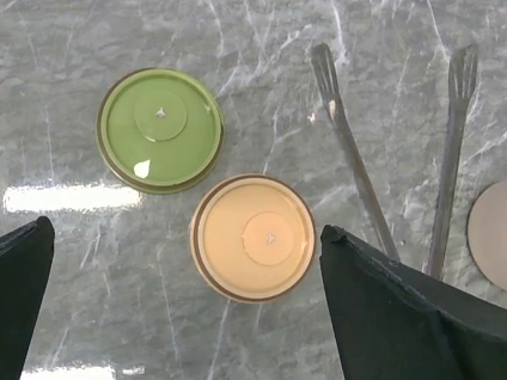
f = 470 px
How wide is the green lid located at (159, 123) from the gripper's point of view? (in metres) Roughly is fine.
Roughly 0.11 metres
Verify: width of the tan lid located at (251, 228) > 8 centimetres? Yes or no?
Yes
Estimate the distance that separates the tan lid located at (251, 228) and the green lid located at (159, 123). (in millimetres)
Roughly 123 millimetres
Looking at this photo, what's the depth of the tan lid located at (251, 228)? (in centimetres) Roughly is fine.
Roughly 41 centimetres
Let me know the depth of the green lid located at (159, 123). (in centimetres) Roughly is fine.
Roughly 41 centimetres
